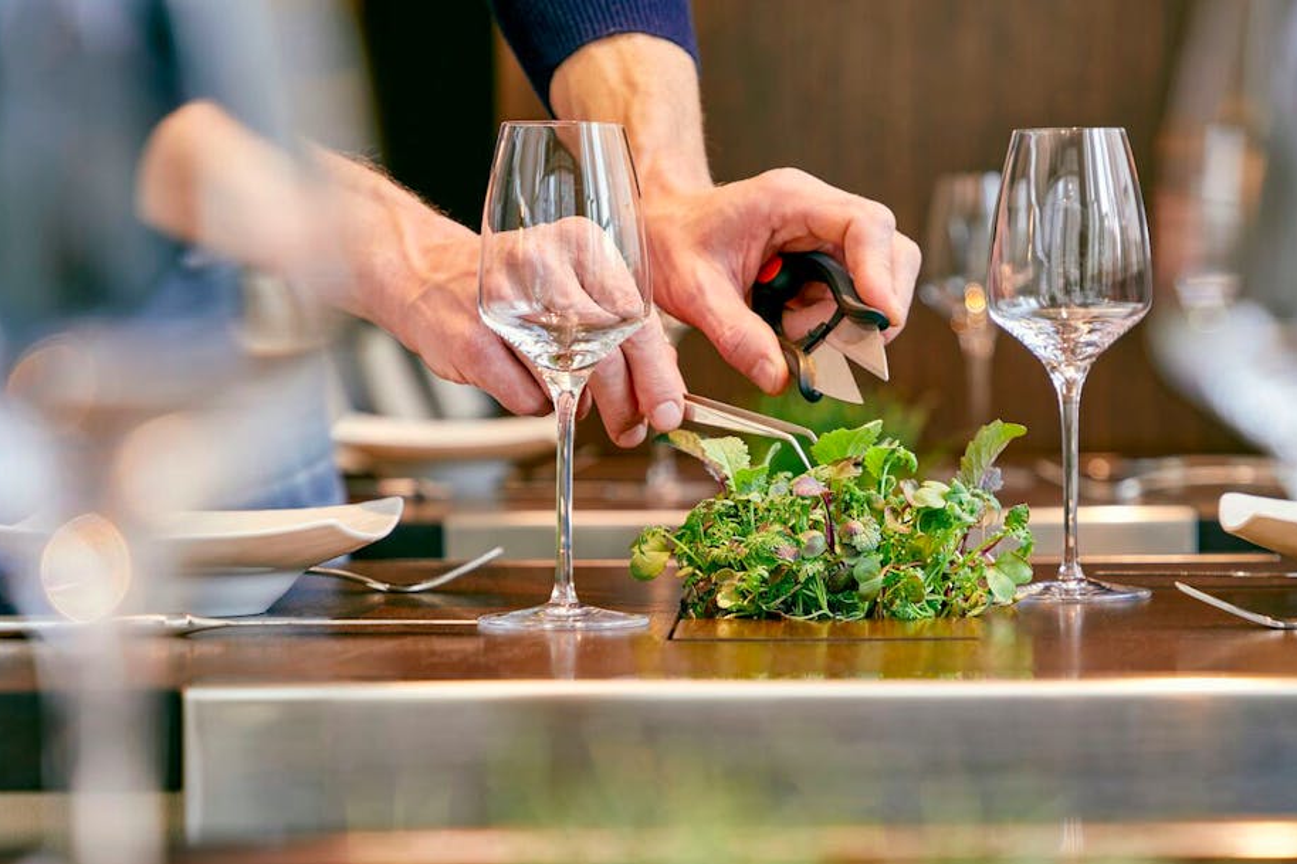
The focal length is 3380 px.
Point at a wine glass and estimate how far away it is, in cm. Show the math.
Location: (565, 300)
Edges: (565, 121), (568, 632)
Apparent size = sqrt((568 - 565)^2 + (632 - 121)^2) = 511 px
Actual size ≈ 21.8 cm
Depth = focal length * actual size / apparent size = 3380 * 21.8 / 511 = 144.2 cm
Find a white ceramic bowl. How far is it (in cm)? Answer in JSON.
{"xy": [226, 551], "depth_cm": 148.1}
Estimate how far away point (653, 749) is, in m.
1.287
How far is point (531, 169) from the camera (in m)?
1.437
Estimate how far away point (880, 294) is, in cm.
164.8
